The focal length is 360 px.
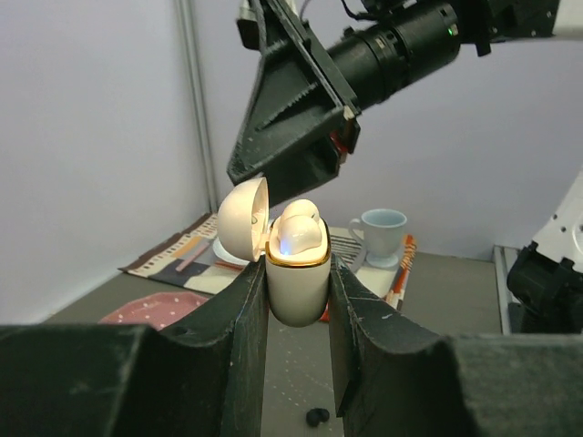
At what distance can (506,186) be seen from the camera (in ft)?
2.35

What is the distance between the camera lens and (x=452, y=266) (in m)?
0.70

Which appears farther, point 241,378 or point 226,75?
point 226,75

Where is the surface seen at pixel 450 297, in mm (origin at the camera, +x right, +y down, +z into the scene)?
(267, 136, 614)

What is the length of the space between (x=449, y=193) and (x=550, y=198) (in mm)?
187

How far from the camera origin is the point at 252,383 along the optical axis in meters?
0.09

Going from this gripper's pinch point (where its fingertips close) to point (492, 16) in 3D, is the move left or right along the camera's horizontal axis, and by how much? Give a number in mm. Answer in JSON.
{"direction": "right", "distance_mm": 142}

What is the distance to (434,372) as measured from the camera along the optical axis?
0.121 feet

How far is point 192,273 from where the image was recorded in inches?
28.17

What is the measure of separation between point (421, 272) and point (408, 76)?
1.615ft

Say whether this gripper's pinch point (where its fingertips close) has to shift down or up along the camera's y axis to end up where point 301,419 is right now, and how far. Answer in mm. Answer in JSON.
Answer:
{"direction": "down", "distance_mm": 216}

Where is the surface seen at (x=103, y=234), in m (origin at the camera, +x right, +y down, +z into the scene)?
(-0.394, 0.031, 0.723)

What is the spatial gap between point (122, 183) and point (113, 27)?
0.994ft

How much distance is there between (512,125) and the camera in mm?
669

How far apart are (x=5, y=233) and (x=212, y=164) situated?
510mm

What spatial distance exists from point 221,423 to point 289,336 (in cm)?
49.8

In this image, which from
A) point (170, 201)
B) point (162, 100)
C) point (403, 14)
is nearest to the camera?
point (403, 14)

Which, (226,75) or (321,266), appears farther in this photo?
(226,75)

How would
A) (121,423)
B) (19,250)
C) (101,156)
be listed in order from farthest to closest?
(101,156)
(19,250)
(121,423)

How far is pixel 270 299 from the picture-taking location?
4.90 inches

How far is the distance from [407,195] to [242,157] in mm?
632

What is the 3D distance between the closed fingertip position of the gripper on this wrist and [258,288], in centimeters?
4.2

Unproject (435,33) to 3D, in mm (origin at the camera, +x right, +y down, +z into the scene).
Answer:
(104, -139, 263)

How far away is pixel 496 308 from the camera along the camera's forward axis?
580 mm

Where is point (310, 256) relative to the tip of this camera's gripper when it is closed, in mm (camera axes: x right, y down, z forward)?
(4, -7, -34)

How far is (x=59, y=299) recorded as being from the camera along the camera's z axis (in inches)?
25.53

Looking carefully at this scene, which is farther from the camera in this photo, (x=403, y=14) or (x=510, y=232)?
(x=510, y=232)
